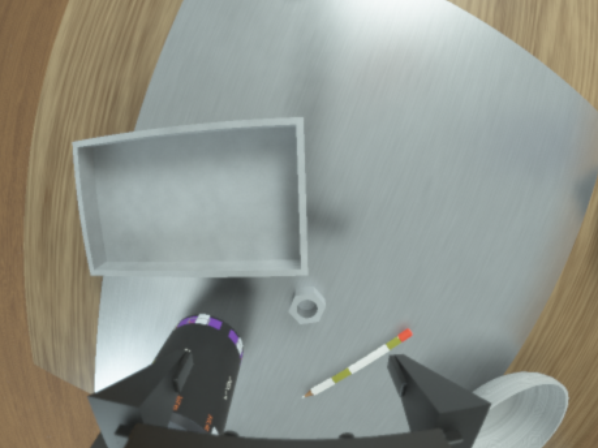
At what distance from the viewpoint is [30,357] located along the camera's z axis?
3.374 ft

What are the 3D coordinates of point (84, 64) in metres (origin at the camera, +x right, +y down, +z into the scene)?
(-0.184, -0.138, 0.217)

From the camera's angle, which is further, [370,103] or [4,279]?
[4,279]

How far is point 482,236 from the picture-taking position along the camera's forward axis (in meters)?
0.252

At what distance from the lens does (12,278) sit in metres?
0.942

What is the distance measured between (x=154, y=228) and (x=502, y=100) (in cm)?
30.5

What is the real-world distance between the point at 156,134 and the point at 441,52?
223 mm

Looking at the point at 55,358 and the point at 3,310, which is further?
the point at 3,310

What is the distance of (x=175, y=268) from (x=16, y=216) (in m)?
1.143

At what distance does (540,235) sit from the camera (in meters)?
0.252

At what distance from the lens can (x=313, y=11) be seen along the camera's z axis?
21.2cm

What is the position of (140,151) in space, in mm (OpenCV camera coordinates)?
(-124, -57, 232)

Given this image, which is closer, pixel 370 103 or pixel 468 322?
pixel 370 103

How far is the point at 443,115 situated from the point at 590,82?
19.4cm

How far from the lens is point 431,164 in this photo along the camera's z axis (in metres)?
0.238

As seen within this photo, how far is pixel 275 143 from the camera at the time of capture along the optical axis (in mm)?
232

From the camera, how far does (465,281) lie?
0.856 feet
